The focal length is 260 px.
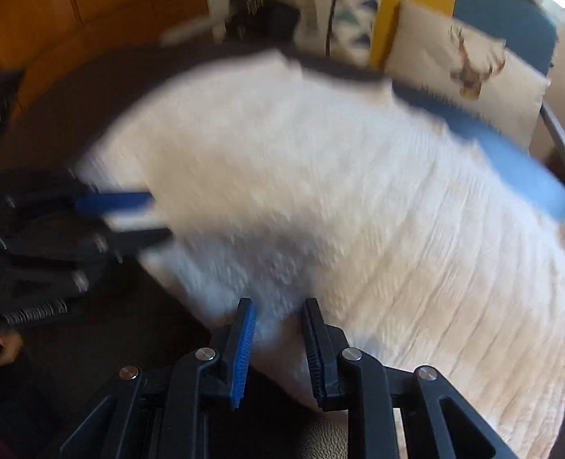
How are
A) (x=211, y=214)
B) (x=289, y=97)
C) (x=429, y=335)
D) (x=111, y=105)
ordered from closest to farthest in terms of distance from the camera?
(x=429, y=335)
(x=211, y=214)
(x=289, y=97)
(x=111, y=105)

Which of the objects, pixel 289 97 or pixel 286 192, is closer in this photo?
pixel 286 192

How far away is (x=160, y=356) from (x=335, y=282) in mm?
106

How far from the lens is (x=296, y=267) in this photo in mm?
139

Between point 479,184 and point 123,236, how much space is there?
27.0 centimetres

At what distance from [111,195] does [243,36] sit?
0.802 metres

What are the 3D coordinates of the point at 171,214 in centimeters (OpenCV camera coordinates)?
(-7.5, -1.1, 16.0)

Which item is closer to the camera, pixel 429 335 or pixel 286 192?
pixel 429 335

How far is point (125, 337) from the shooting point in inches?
4.79

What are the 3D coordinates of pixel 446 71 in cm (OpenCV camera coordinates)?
(45.3, -43.8, 49.1)

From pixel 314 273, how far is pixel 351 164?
9.1 cm

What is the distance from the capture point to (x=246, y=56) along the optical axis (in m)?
0.336

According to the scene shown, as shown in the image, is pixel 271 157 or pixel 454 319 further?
pixel 271 157

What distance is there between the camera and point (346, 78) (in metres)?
0.275

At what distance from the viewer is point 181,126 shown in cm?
21.5

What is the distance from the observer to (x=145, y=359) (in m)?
0.116

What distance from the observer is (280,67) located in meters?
0.282

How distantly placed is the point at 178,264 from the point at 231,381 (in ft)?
0.321

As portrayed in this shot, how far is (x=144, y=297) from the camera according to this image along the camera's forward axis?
13.5cm

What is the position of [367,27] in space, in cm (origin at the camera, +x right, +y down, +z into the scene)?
(25.7, -61.1, 55.6)

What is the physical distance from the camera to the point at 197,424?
44 mm

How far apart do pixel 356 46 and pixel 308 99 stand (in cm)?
59.7

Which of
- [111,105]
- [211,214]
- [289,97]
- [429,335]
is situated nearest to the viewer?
[429,335]
